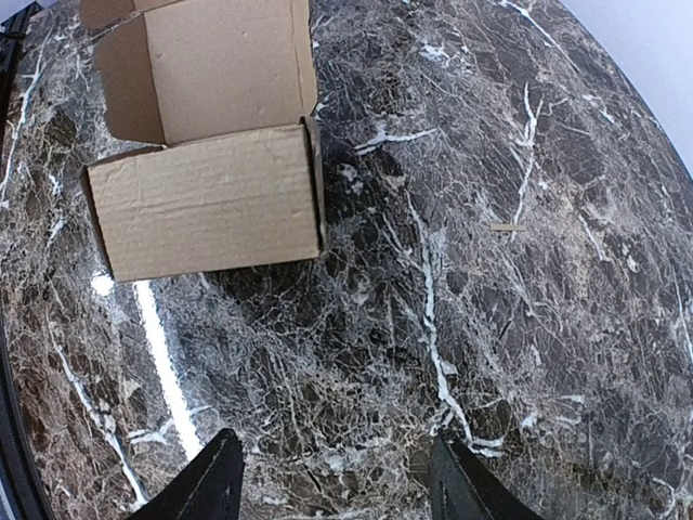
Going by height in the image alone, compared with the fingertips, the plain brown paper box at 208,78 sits higher.
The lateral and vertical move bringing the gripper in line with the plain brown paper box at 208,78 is 8 cm left and 10 cm up.
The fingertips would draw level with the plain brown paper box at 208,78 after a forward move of 18 cm.
